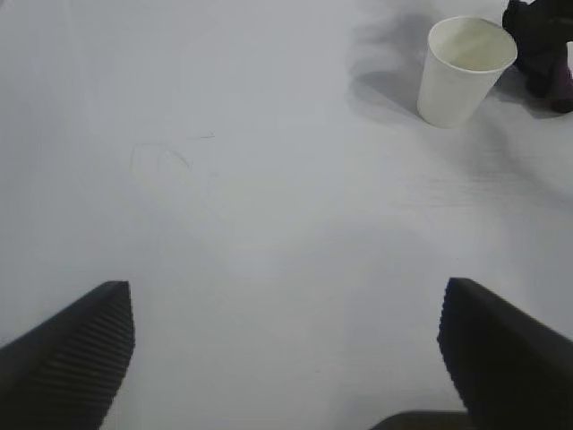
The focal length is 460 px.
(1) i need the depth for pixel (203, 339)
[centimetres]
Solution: About 33.5 centimetres.
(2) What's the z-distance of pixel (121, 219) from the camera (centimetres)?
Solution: About 38.7 centimetres.
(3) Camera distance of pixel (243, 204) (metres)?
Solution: About 0.396 metres.
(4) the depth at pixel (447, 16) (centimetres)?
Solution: About 53.8 centimetres.
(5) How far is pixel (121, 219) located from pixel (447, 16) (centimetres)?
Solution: About 42.4 centimetres.
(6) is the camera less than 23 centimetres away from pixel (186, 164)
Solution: No.
